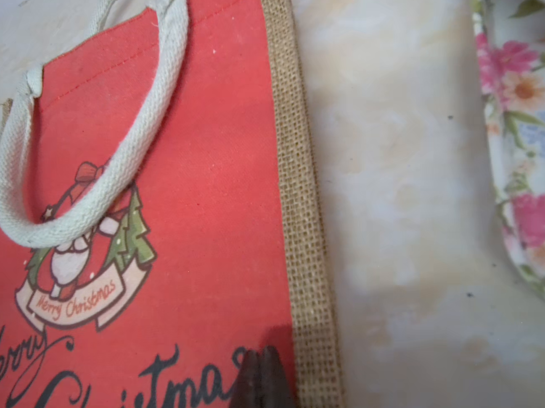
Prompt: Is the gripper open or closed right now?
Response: It looks closed, with the dark fingertips close together at the bottom edge.

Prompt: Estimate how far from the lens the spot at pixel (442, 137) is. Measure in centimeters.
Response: about 11.4 centimeters

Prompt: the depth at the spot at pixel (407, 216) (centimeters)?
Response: about 10.9 centimeters

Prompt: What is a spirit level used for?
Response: It is used to check whether a surface is perfectly horizontal or vertical.

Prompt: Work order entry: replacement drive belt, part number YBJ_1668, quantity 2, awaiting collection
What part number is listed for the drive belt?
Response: YBJ_1668

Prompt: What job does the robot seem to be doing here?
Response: The gripper is over the festive item, perhaps to handle it, but the exact task isn't clear.

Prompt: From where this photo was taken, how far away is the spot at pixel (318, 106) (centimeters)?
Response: about 14.0 centimeters

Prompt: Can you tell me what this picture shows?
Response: A red Christmas bag with a white rope handle and a woven tan edge lies on a pale marbled surface, with part of a floral-patterned item at the right.

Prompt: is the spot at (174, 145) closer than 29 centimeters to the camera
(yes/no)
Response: yes

